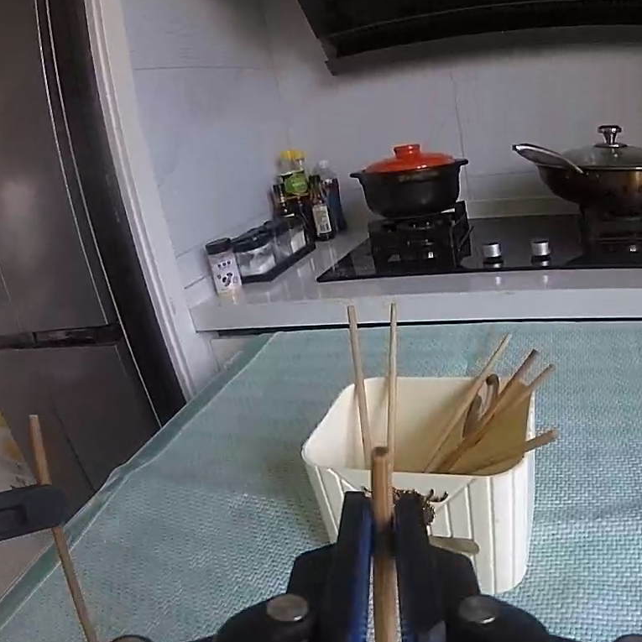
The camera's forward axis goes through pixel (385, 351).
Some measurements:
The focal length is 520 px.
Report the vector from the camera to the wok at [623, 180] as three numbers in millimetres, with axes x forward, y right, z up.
800, 431, 335
